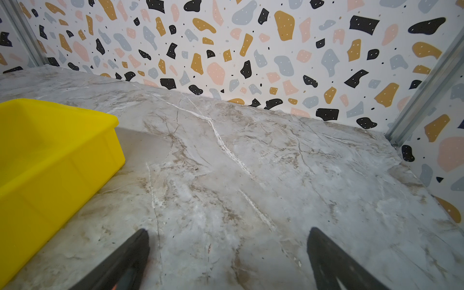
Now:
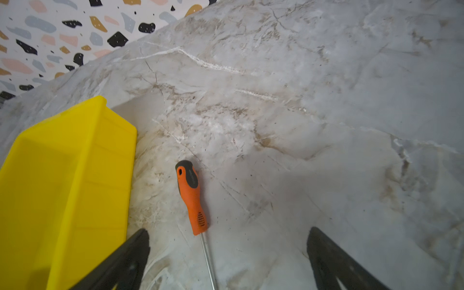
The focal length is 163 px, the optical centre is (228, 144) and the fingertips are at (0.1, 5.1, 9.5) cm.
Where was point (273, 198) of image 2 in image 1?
out of view
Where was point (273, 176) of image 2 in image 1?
out of view
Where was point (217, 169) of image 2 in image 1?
[171, 275]
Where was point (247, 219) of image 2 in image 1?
out of view
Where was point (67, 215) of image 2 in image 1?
out of view
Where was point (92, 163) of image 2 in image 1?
[48, 175]
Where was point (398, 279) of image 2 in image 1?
out of view
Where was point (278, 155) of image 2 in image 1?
out of view
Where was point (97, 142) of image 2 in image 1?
[75, 156]
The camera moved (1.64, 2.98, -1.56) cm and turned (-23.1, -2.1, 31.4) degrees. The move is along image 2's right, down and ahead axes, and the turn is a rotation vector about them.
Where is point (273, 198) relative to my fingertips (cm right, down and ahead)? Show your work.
Same point in image 1: out of view, so can't triangulate
Estimated depth: about 18.0 cm
Right of the camera: about 5.0 cm
Down from the camera: about 5.6 cm
From the fingertips = (right, down, depth) - fingertips = (5.0, 5.6, 18.0) - (0.1, 5.1, 9.5) = (4.9, 0.5, 8.5) cm
Would the fingertips close on that exact spot? no
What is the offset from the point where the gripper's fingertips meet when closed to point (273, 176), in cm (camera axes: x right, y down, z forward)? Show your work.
Same point in image 1: out of view, so can't triangulate
Estimated depth: about 18.9 cm
Right of the camera: about 5.2 cm
Down from the camera: about 3.5 cm
From the fingertips = (right, down, depth) - fingertips = (5.2, 3.5, 18.9) - (0.1, 5.1, 9.5) = (5.1, -1.6, 9.4) cm
Would the fingertips close on that exact spot? no
